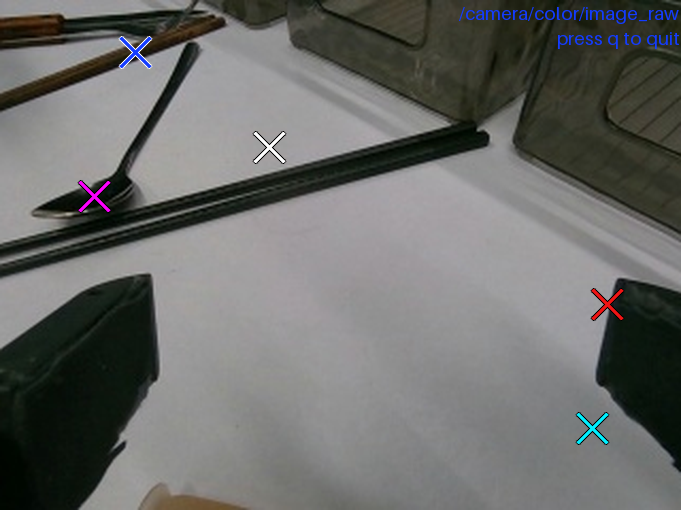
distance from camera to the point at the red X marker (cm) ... 16.7
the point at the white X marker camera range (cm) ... 23.4
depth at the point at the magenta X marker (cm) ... 20.2
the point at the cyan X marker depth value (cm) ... 13.9
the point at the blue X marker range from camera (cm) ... 31.2
